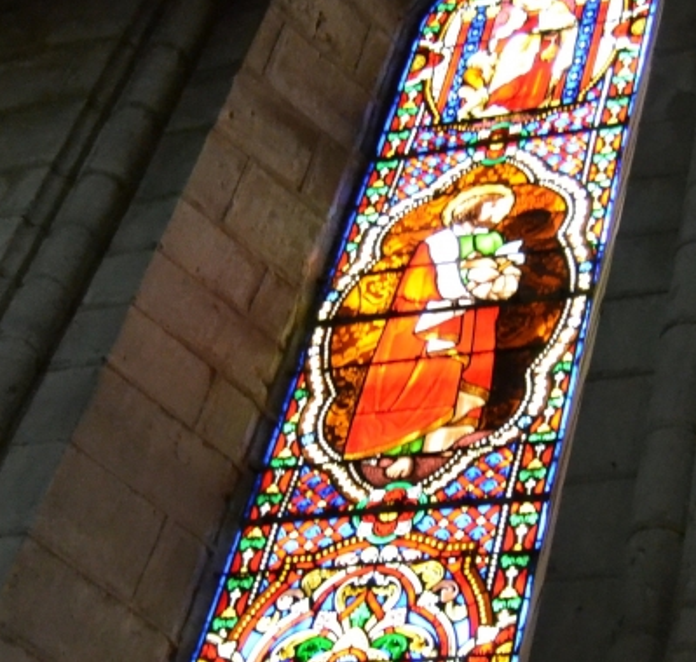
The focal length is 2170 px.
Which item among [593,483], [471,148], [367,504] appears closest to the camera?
[593,483]

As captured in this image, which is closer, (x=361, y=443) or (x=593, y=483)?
(x=593, y=483)

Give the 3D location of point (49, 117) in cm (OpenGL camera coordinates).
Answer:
(-100, 72, -727)

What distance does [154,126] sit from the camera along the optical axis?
7.13 m

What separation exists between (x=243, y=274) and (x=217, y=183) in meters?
0.32

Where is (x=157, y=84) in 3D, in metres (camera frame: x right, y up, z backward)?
(-0.63, 0.82, -7.25)

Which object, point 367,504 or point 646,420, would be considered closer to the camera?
point 646,420

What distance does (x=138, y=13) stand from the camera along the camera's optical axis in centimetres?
766

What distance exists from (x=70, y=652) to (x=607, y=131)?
2594mm

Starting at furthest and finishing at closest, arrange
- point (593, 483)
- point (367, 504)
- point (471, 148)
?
point (471, 148) > point (367, 504) > point (593, 483)

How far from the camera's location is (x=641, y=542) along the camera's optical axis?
4.65m

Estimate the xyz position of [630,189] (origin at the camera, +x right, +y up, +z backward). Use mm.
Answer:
(770, 388, -5933)

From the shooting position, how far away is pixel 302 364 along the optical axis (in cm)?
682

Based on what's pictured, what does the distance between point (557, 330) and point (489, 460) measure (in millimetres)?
561

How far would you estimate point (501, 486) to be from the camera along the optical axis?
5984 millimetres

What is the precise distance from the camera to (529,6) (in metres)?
7.95

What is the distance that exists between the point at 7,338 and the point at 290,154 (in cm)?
136

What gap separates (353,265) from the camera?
7.10 m

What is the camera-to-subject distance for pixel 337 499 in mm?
6218

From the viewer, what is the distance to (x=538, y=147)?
7.21 metres

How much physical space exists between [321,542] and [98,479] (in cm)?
65

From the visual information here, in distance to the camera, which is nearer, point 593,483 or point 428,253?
point 593,483

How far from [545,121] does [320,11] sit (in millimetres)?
1012
